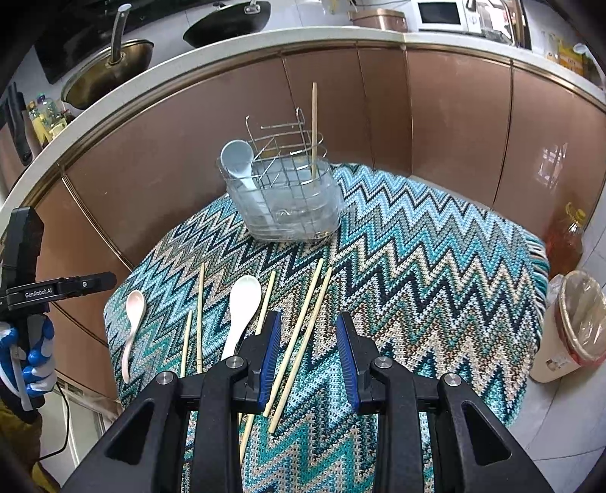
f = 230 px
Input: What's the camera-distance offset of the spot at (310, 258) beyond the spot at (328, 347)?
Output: 0.09 m.
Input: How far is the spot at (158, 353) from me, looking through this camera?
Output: 0.25 m.
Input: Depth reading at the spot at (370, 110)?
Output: 0.69 m.
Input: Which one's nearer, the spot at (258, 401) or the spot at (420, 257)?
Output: The spot at (258, 401).
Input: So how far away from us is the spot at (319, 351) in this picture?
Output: 0.22 m.
